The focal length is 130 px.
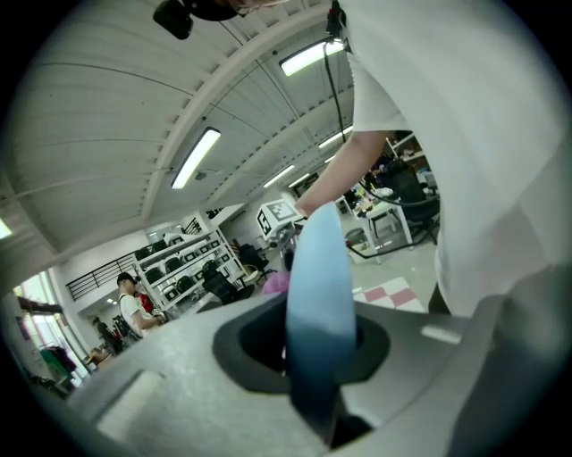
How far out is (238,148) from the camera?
2.549 m

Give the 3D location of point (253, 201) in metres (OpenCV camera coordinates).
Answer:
(-1.672, -1.096, 5.438)

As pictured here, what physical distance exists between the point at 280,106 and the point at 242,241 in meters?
4.957

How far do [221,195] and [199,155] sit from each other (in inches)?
94.90

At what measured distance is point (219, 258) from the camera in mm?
3028

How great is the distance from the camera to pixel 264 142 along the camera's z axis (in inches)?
114.16

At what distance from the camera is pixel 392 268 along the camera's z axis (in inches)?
58.88

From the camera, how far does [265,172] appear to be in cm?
445.5

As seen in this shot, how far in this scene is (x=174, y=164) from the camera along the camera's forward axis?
1.752m

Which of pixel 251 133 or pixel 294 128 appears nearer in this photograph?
pixel 251 133

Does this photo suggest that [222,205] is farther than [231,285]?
Yes

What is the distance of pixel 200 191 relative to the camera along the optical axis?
10.433ft

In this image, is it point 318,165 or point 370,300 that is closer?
point 370,300

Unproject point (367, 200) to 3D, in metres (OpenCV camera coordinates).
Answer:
(1.101, -0.402, 1.832)

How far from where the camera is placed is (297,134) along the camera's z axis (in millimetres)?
3207

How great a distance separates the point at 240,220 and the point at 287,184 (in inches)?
98.19

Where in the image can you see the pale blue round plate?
(316, 294)

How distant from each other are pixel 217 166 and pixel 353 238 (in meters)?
3.341
